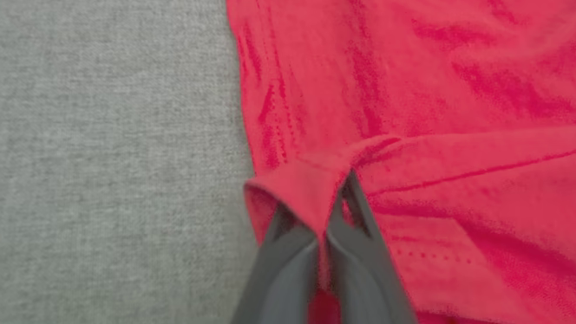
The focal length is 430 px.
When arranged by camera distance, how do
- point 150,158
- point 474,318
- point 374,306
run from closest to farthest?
1. point 374,306
2. point 474,318
3. point 150,158

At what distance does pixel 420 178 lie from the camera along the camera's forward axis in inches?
4.87

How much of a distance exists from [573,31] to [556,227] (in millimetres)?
99

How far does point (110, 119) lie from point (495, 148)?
4.77 inches

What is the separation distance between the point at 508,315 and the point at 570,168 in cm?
5.3

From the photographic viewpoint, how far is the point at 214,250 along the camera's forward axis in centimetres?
12.2

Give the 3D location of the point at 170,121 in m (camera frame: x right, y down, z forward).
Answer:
(-0.037, -0.013, 0.139)

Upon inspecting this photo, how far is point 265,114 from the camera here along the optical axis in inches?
5.54

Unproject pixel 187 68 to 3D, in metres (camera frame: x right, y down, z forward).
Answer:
(-0.034, -0.032, 0.149)

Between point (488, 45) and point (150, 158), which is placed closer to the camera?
point (150, 158)

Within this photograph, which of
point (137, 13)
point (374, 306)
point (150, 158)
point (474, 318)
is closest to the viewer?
point (374, 306)

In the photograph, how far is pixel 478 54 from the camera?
16.0 centimetres

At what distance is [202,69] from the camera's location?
5.86 inches

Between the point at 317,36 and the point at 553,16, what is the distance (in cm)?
11.1

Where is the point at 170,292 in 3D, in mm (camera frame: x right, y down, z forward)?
(-31, 34, 117)

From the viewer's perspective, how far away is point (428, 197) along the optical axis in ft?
0.401

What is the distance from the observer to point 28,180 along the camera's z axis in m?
0.127

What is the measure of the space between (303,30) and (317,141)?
5.0 centimetres

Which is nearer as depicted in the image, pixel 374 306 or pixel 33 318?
pixel 374 306

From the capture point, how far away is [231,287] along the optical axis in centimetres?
11.8

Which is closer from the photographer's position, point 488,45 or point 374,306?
point 374,306

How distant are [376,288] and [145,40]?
12.4cm

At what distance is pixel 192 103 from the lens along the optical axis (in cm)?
14.2
